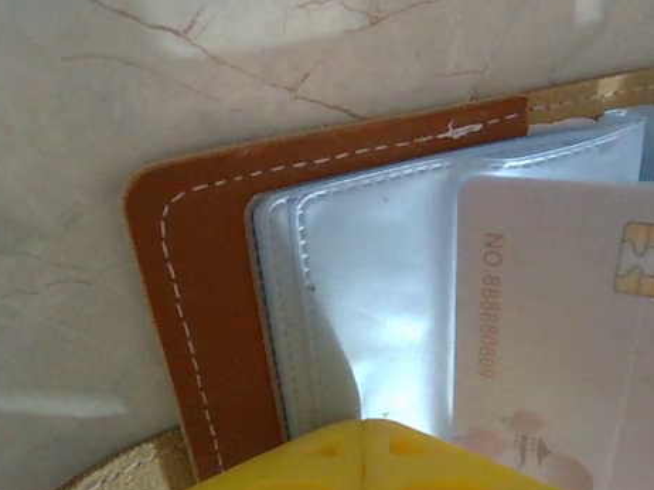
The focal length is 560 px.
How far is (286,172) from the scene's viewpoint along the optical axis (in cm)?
7.2

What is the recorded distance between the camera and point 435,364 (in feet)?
0.301

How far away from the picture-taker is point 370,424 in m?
0.086

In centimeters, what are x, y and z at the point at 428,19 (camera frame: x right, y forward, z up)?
(1.4, 7.4, 3.0)

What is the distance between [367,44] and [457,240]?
3.1 cm

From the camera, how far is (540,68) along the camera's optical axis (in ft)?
0.274

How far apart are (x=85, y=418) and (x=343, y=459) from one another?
36 mm

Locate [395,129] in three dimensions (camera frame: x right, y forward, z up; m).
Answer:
(0.009, 0.075, 0.016)

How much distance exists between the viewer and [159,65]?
0.064 m

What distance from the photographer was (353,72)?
73 millimetres

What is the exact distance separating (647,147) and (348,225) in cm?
5.6

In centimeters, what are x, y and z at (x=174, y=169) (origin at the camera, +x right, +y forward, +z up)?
(-1.8, 6.7, 0.9)

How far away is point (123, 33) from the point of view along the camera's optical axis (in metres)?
0.062

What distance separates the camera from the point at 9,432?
0.250 ft

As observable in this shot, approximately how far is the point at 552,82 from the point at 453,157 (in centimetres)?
2.3

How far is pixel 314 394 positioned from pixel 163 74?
0.050 m

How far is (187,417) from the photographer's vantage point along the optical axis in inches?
3.14

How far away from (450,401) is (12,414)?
0.219ft
